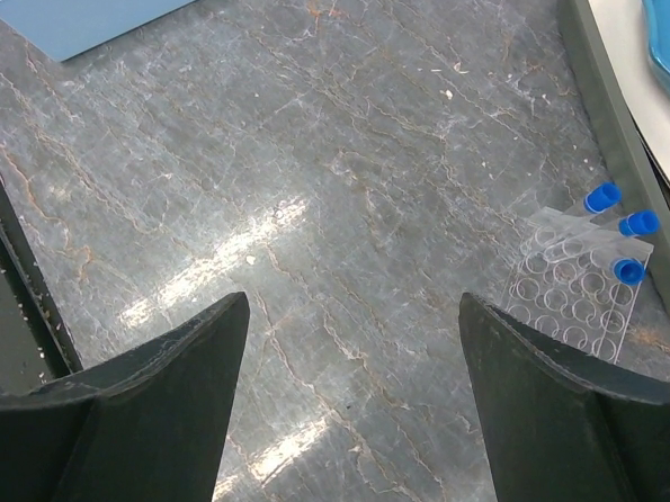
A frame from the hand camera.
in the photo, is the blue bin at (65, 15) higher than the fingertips Yes.
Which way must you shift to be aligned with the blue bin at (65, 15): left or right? The blue bin at (65, 15)? left.
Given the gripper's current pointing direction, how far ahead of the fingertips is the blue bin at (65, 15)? 27.3 centimeters ahead.
